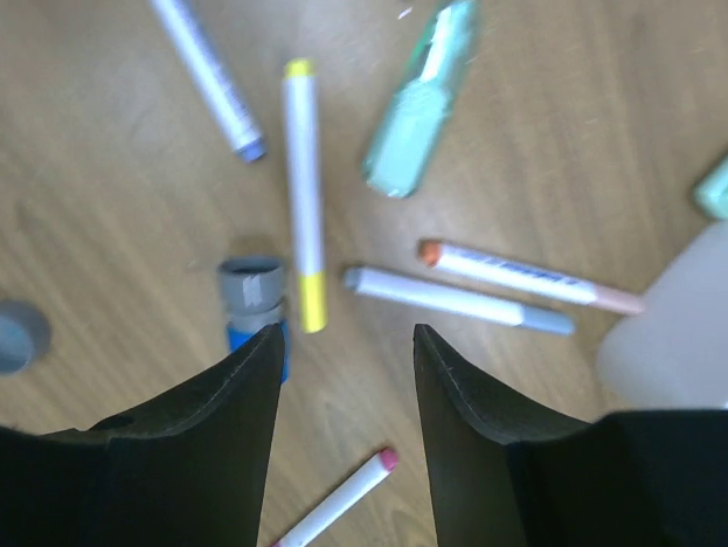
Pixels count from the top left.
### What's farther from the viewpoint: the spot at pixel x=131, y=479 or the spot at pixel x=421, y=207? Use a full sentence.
Between the spot at pixel x=131, y=479 and the spot at pixel x=421, y=207, the object deeper in the scene is the spot at pixel x=421, y=207.

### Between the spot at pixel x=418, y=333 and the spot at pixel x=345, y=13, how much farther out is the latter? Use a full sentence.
From the viewpoint, the spot at pixel x=345, y=13 is farther than the spot at pixel x=418, y=333 by approximately 57 millimeters.

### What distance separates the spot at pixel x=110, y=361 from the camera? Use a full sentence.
From where the picture was taken, the spot at pixel x=110, y=361 is about 234 millimeters away.

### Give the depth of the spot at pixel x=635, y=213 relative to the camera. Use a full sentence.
From the viewpoint of this photo, the spot at pixel x=635, y=213 is 232 millimeters away.

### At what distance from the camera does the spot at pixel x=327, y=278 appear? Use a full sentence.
In camera coordinates, the spot at pixel x=327, y=278 has a depth of 230 millimeters.

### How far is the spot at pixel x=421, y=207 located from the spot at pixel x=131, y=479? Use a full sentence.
The distance separating the spot at pixel x=421, y=207 and the spot at pixel x=131, y=479 is roughly 186 millimeters.

